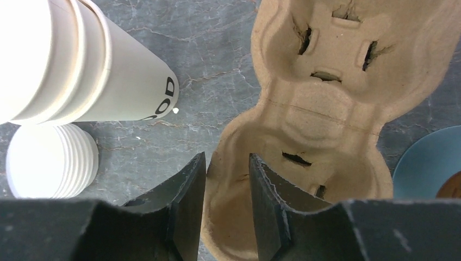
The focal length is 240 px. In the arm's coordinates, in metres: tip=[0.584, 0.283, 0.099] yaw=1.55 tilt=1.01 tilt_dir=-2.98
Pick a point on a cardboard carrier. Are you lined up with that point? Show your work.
Cardboard carrier: at (353, 56)
Where the gripper would land, going straight down: (226, 157)
Gap right in the image ~ 0.084 m
Gap up in the image ~ 0.071 m
Image right, in the arm's axes = (cos(yaw), sin(yaw)) = (cos(1.55), sin(1.55)) = (0.021, 1.000)
Image up, in the arm's axes = (-sin(yaw), cos(yaw)) = (-1.000, 0.021)
Move = gap right * image right + gap up * image up = 0.084 * (0.021, 1.000) + 0.071 * (-1.000, 0.021) = (-0.069, 0.085) m
Target = tip + move = (0.584, 0.283) + (-0.069, 0.085) = (0.515, 0.368) m
Distance to move = sqrt((-0.069)**2 + 0.085**2) = 0.109 m
Lined up (within 0.02 m)? 0.109 >= 0.02, so no
